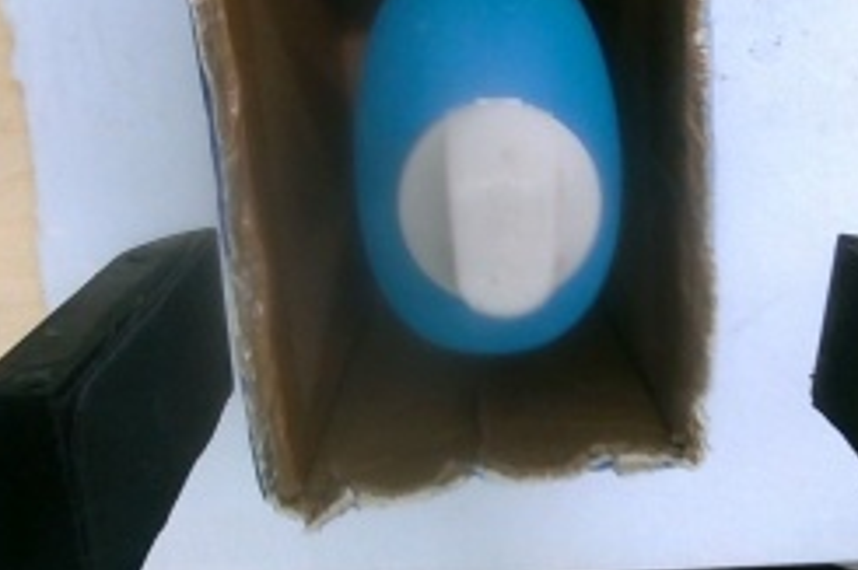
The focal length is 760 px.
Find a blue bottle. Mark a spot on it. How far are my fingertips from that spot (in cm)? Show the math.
Where the fingertips would meet: pixel (510, 272), depth ≈ 11.4 cm
Blue bottle: pixel (485, 152), depth ≈ 11.8 cm
Ahead = object depth − fingertip depth = 11.8 − 11.4 = 0.4 cm
Right of the fingertips ≈ -0.3 cm
Down from the fingertips ≈ -1.8 cm
Distance = √(ahead² + right² + down²) = √(0.4² + (-0.3)² + (-1.8)²) = 1.9 cm
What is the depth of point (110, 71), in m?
0.32
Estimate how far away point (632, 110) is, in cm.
18.8
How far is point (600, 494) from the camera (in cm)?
34.2
